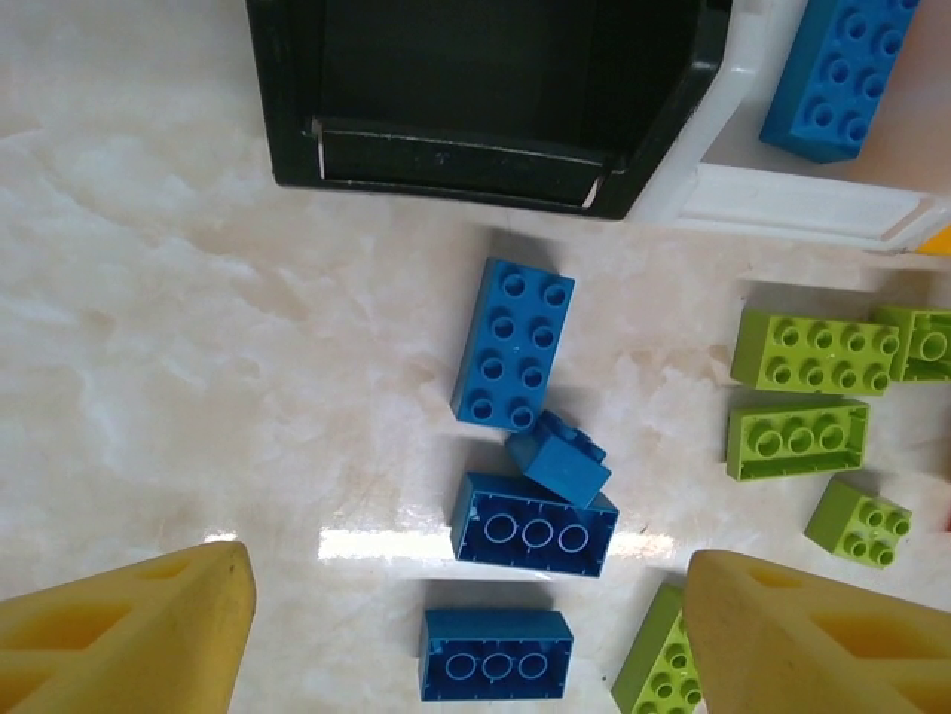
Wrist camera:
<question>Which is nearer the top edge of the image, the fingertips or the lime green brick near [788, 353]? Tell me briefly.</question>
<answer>The lime green brick near [788, 353] is closer to the top edge than the fingertips.</answer>
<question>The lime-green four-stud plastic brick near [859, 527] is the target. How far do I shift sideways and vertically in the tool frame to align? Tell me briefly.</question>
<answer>It's 18 cm right and 12 cm down.</answer>
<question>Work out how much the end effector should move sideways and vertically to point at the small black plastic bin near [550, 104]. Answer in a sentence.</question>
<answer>The lateral and vertical move bringing the gripper in line with the small black plastic bin is 3 cm right and 6 cm up.</answer>
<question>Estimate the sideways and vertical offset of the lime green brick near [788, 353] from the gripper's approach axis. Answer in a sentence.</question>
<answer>It's 13 cm right and 3 cm down in the gripper's frame.</answer>
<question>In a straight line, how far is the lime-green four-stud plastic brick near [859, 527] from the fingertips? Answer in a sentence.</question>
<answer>Right now, the lime-green four-stud plastic brick near [859, 527] is 26 cm from the gripper tips.</answer>
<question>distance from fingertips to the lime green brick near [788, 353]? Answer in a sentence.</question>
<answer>Right now, the lime green brick near [788, 353] is 20 cm from the gripper tips.</answer>
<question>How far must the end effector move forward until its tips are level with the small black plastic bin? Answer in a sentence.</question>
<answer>The approach-axis offset between the TCP and the small black plastic bin is 17 cm.</answer>
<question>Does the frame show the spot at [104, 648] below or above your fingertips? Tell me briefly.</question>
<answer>In the frame, the spot at [104, 648] is below the fingertips.</answer>
